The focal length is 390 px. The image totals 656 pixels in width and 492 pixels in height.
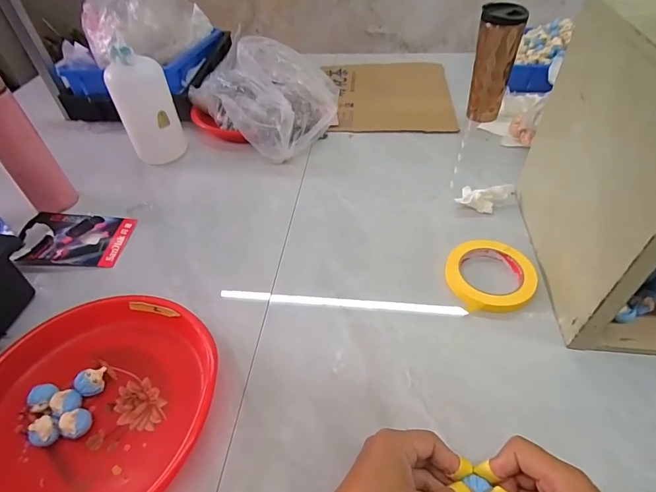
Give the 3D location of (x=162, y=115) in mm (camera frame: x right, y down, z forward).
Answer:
(-285, -224, 673)

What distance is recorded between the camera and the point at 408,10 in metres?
1.892

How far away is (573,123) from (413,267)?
255 mm

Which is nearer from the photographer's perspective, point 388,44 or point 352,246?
point 352,246

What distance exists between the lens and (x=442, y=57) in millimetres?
1036

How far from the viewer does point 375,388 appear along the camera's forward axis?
16.53 inches

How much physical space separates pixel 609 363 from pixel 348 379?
0.288 metres

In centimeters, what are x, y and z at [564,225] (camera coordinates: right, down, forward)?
(28.6, -2.5, 47.3)

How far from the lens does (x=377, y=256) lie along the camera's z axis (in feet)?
1.803

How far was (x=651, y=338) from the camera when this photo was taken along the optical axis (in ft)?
1.409

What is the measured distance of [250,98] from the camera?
0.732 m

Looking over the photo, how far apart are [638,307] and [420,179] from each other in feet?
1.178

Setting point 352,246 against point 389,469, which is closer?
point 389,469

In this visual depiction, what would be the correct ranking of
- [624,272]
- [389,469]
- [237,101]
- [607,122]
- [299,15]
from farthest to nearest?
1. [299,15]
2. [237,101]
3. [607,122]
4. [624,272]
5. [389,469]

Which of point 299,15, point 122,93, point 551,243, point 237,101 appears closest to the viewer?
point 551,243

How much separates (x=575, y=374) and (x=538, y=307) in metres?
0.084

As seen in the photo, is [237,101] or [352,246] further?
[237,101]

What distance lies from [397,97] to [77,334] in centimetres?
73.9

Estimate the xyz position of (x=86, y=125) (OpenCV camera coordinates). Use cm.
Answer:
(-51.0, -25.5, 82.7)

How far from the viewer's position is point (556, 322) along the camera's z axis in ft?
1.508

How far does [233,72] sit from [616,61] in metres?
0.656

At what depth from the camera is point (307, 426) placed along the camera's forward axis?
400 millimetres

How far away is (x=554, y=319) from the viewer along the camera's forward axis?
463mm
